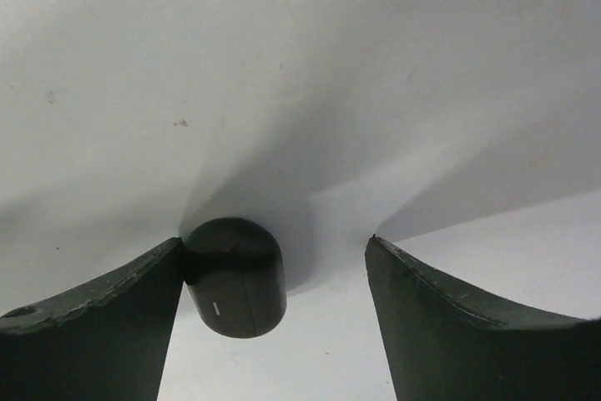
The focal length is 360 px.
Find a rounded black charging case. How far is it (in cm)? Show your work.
Pixel: (234, 280)
Opposite edges: (187, 283), (283, 272)
Size in pixels = sqrt((283 - 187)^2 + (283 - 272)^2) = 97 px
Real size ≈ 4.0 cm
Depth = focal length * real size / size in pixels = 360 * 4.0 / 97 = 14.8 cm
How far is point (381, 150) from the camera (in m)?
0.121
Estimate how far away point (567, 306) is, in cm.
18.5
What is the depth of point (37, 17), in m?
0.092
